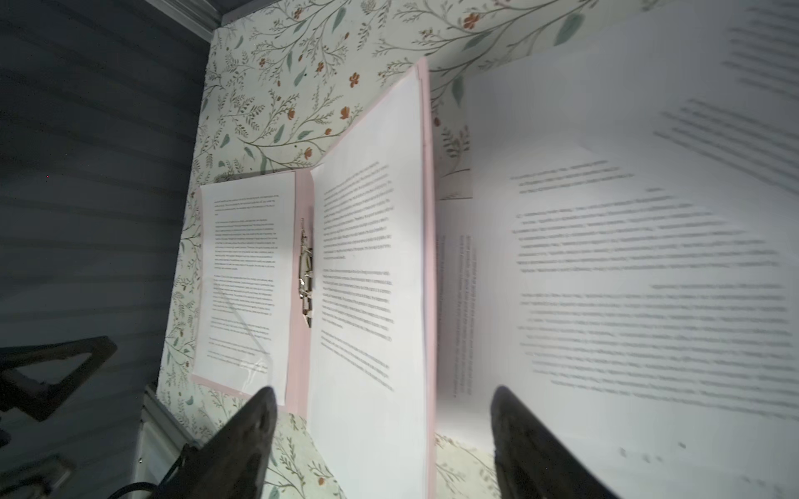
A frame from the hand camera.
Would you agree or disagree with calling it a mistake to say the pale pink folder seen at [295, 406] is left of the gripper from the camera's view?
Disagree.
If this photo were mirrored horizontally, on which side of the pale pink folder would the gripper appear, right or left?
Left.
